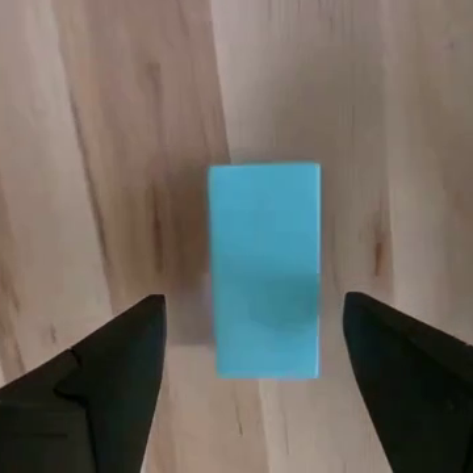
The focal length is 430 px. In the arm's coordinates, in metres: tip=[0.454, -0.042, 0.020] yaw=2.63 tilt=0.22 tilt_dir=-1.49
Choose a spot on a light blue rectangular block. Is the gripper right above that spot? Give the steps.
Light blue rectangular block: at (266, 268)
Going straight down, the gripper lands at: (261, 299)
Offset right in the picture ≈ 0.001 m
Offset up in the picture ≈ 0.009 m
Picture right, in the arm's axes = (cos(yaw), sin(yaw)) = (cos(2.63), sin(2.63)) = (-0.872, 0.490)
Picture up, in the arm's axes = (-sin(yaw), cos(yaw)) = (-0.490, -0.872)
Move = offset right × picture right + offset up × picture up = 0.001 × (-0.872, 0.490) + 0.009 × (-0.490, -0.872) = (-0.005, -0.007) m
New position = tip + move = (0.454, -0.042) + (-0.005, -0.007) = (0.449, -0.049) m
Length of the move = √((-0.005)² + (-0.007)²) = 0.009 m
Lined up (within 0.02 m)? 0.009 < 0.02, so yes
